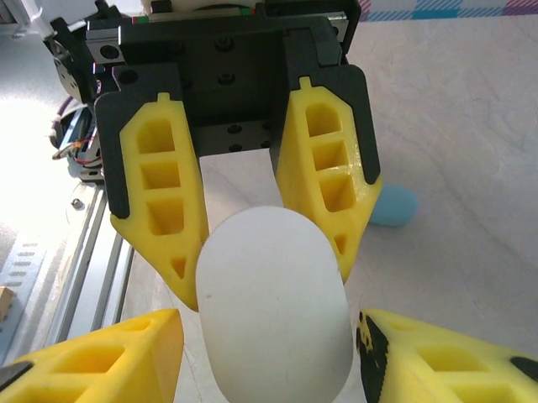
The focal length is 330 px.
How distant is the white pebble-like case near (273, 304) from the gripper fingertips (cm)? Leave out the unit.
1.2
